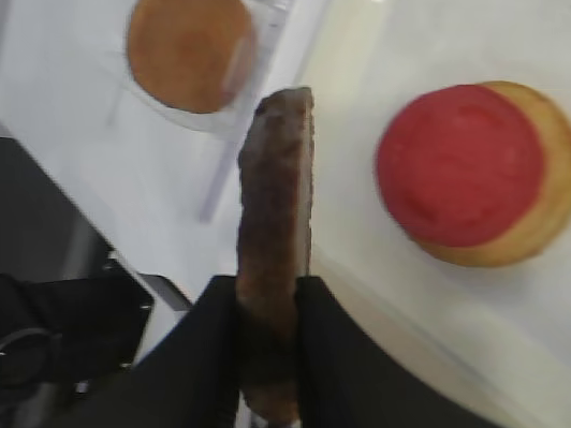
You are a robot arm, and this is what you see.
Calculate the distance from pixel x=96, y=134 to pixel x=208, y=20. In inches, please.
9.6in
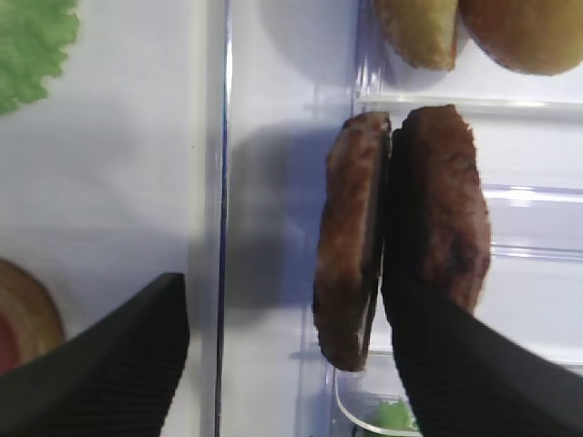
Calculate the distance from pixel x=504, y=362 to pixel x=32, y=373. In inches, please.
3.0in
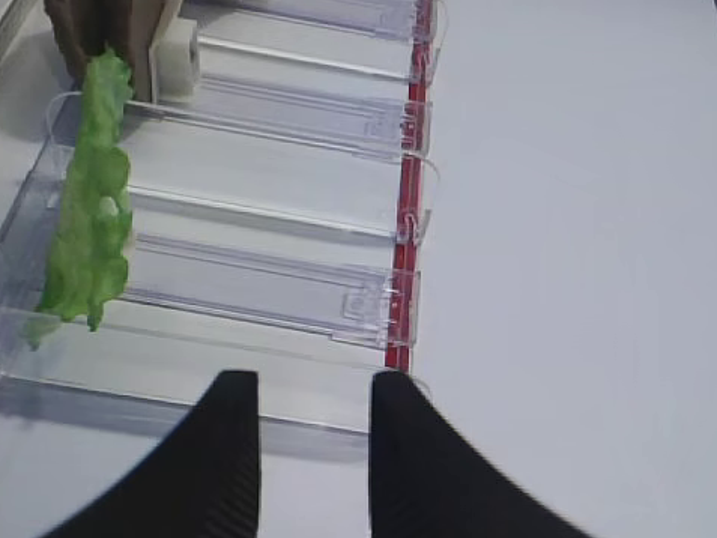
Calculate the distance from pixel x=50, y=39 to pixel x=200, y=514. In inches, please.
15.5in
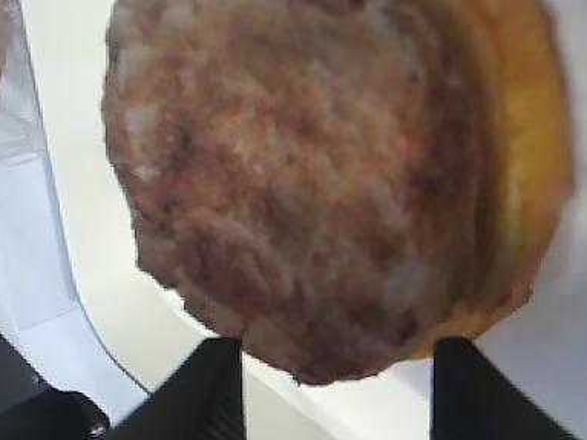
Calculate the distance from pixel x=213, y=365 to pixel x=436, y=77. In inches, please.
2.0in
